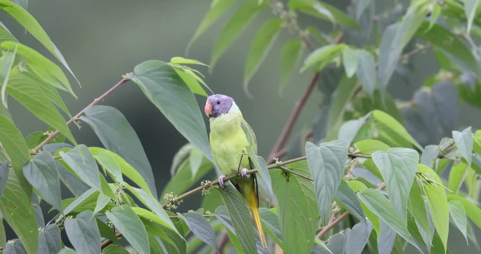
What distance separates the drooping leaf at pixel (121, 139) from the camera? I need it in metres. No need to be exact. ~1.06 metres
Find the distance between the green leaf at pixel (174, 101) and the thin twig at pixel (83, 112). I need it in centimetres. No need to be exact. ~13 centimetres
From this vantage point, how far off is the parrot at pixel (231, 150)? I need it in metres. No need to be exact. ~1.36 metres
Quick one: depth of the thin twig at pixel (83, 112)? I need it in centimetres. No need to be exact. ~107 centimetres
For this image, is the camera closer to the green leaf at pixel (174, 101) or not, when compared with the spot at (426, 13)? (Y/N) Y
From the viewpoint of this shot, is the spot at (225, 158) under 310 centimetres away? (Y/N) Y
